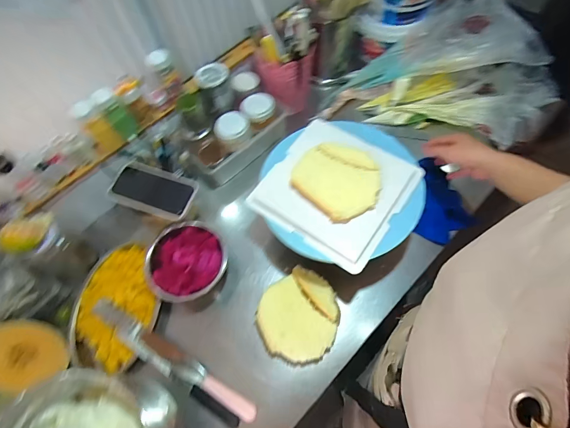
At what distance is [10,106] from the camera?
534 mm

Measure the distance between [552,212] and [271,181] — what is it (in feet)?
1.401

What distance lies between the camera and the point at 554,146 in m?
1.600

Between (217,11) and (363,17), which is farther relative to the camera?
(363,17)

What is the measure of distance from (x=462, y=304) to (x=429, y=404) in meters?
0.077

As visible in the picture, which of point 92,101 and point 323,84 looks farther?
point 323,84

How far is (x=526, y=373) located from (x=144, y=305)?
0.617 meters

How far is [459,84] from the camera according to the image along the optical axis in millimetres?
816

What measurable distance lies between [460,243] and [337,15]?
565 mm

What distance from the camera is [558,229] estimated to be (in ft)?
0.741

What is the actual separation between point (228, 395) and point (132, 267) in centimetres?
31.2

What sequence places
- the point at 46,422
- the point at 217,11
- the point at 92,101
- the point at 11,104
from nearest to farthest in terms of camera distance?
the point at 46,422 < the point at 11,104 < the point at 92,101 < the point at 217,11

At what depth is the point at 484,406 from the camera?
0.182 m

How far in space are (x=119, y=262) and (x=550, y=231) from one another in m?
0.696

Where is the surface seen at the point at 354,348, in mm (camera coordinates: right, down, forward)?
(129, 251, 609)

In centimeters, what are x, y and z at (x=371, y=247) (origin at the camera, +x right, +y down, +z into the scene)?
(14.6, 5.7, 54.9)

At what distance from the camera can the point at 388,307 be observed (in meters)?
0.638

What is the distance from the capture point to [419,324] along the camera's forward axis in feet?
0.978

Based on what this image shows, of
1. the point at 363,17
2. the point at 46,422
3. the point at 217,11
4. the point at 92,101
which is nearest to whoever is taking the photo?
the point at 46,422

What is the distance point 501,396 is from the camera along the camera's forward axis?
6.88 inches

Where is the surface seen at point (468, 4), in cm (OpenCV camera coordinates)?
(42.1, -48.0, 74.9)

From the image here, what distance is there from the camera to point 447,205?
69.3 cm

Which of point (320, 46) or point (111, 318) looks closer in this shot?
point (111, 318)
